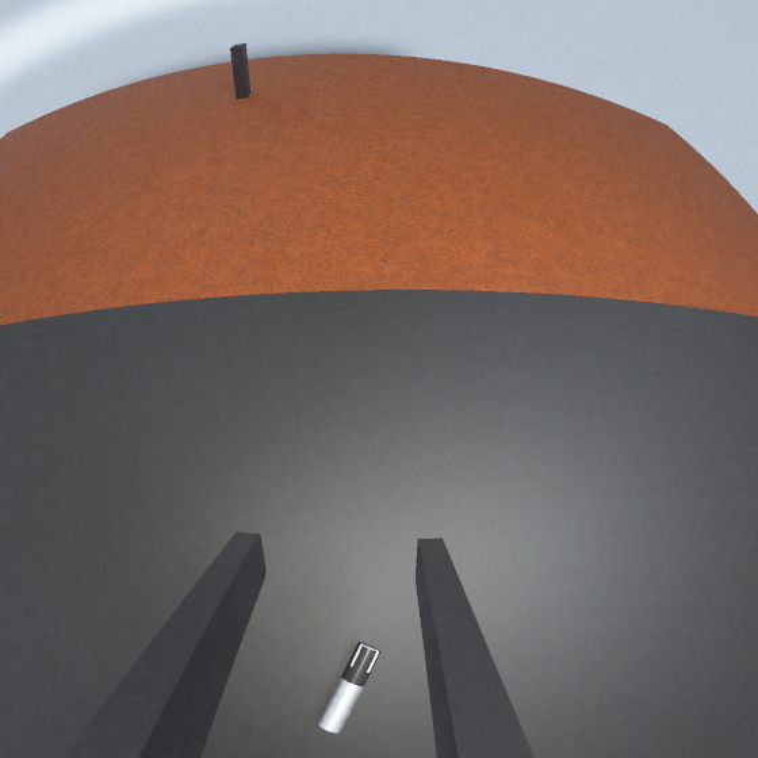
left/right shift for the spot at pixel [642, 330]:
right 21.2 centimeters
side offset from the jaws to the spot at pixel [364, 544]:
right 0.4 centimeters
fingers-to-battery at [349, 688] vertical offset, gripper frame:
down 8.3 centimeters
